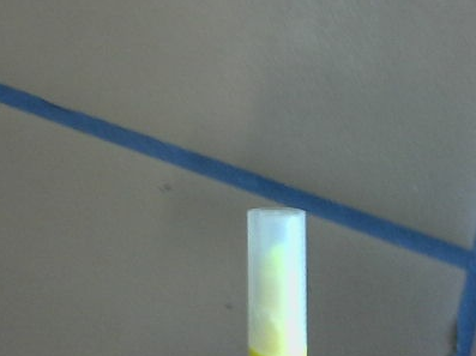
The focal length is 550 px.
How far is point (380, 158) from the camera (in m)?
0.300
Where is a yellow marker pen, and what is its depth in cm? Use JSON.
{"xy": [276, 229], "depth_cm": 15.2}
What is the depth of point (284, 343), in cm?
13.9
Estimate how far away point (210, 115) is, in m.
0.310
